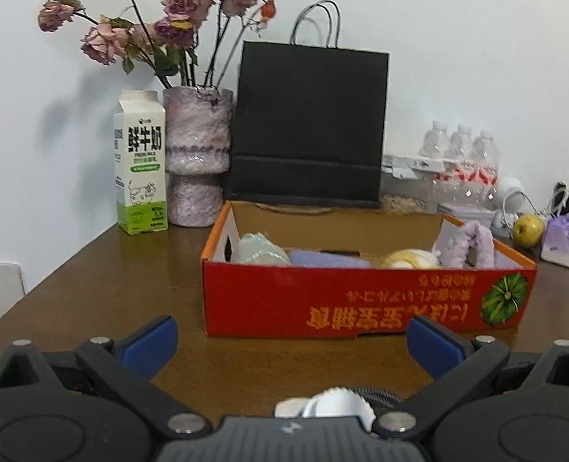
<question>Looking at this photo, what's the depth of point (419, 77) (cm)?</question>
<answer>67.0</answer>
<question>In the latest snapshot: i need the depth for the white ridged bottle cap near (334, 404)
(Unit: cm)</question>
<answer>17.3</answer>
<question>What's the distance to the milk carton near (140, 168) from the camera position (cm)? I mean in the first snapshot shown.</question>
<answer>54.0</answer>
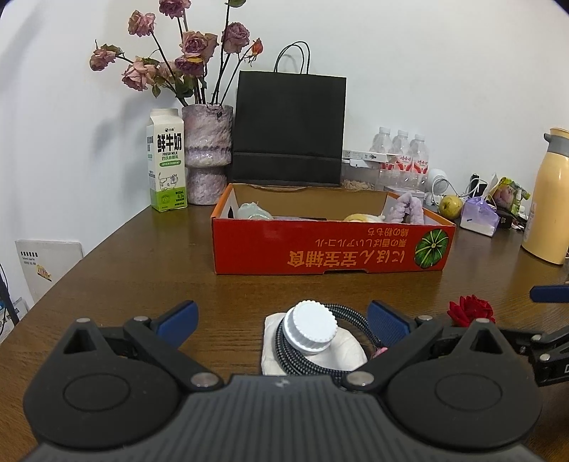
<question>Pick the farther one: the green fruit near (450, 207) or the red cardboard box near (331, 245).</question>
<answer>green fruit</answer>
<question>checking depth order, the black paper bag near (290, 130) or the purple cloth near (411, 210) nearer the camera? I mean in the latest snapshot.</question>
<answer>purple cloth</answer>
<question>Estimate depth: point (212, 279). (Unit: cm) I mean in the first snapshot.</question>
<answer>28.0</answer>
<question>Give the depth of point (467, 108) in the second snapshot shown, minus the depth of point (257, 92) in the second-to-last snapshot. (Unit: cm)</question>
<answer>10.6</answer>
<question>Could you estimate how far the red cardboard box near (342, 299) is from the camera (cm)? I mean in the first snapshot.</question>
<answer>29.2</answer>
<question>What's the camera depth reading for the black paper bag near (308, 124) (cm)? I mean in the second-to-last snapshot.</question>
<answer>58.5</answer>
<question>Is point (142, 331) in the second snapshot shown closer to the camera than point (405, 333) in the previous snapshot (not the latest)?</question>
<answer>Yep</answer>
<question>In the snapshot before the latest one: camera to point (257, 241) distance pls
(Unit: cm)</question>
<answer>37.5</answer>
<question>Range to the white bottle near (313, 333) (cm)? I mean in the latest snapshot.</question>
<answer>17.7</answer>
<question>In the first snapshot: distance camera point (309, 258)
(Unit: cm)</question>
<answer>42.0</answer>
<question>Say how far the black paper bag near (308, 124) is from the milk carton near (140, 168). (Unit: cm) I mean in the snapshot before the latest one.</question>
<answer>28.6</answer>
